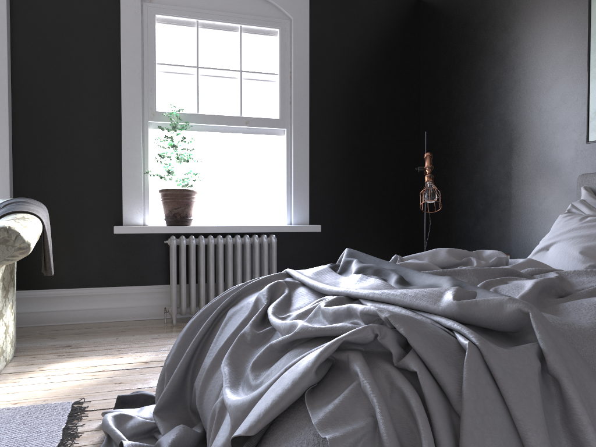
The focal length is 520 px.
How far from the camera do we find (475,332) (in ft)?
4.69

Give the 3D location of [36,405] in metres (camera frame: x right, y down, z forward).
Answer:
(-1.37, 0.90, 2.70)

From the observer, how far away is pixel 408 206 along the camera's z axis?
590 centimetres

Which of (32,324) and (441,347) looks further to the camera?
(32,324)

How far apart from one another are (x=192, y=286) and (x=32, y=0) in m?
2.95

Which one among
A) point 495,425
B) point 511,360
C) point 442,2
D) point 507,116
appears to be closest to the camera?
point 495,425

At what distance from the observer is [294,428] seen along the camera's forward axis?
4.31 feet

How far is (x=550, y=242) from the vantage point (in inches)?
123

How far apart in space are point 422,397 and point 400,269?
4.03 ft

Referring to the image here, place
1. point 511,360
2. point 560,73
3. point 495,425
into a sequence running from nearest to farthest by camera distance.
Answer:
point 495,425
point 511,360
point 560,73

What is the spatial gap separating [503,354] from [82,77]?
4.67 metres

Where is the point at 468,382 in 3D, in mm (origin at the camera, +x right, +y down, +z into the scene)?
(400, 347, 1209)

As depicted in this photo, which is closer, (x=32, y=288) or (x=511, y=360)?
(x=511, y=360)

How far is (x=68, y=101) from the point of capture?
476cm

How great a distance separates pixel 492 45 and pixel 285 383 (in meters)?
4.36

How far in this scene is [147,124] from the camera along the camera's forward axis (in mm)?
4880

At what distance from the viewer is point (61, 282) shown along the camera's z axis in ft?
15.7

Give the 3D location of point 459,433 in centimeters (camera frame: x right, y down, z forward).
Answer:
(37, 46, 118)

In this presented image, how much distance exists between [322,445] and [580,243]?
2366mm

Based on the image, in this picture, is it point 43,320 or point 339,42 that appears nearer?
point 43,320

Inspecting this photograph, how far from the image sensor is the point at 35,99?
4675mm

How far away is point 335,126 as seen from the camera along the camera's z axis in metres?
5.59

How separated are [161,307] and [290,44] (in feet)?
9.71
